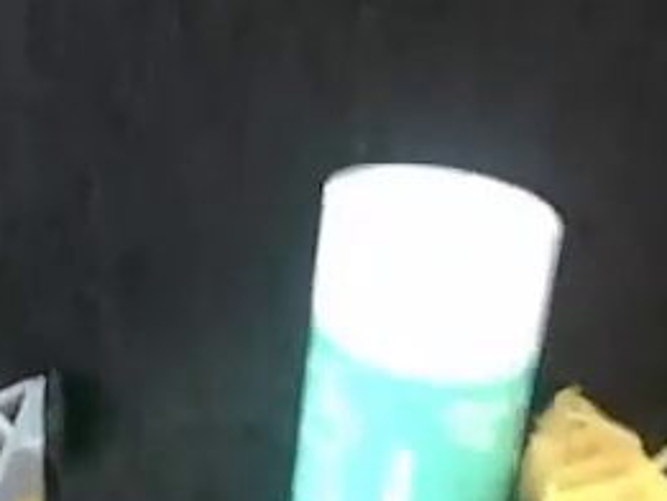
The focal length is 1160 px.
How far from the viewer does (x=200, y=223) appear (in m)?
0.13

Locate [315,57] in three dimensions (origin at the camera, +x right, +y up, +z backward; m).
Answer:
(-0.002, 0.021, -0.126)

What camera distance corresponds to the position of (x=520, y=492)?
0.12 m

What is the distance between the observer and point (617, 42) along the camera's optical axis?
130 mm

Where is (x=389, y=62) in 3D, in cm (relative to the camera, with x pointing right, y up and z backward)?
(0.6, 2.0, -12.7)

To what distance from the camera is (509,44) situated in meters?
0.13

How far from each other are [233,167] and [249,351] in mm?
23

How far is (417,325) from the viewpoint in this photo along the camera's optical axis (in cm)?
11.6

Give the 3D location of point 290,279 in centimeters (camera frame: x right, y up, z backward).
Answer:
(-0.5, -0.3, -13.6)

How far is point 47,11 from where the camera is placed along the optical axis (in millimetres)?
120

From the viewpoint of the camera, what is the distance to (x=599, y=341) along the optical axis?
0.471 ft

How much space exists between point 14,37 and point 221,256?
0.113 feet

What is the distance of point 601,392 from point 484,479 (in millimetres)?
29

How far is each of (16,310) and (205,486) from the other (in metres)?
0.03

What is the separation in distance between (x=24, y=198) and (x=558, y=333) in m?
0.06

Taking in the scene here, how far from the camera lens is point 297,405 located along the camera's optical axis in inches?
5.61

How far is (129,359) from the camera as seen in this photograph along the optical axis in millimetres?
137

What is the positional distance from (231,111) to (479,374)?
0.123 feet
